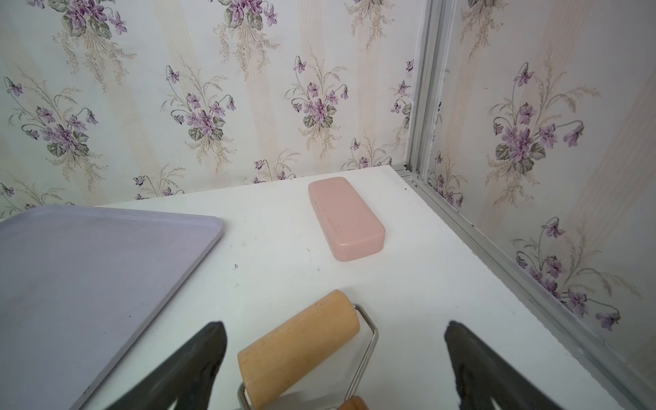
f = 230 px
To reach the rolling pin at (292, 349), the purple tray at (94, 267) would have to move horizontally in the image, toward the right.
In distance from the camera, the rolling pin at (292, 349) compared with the purple tray at (94, 267) is closer.
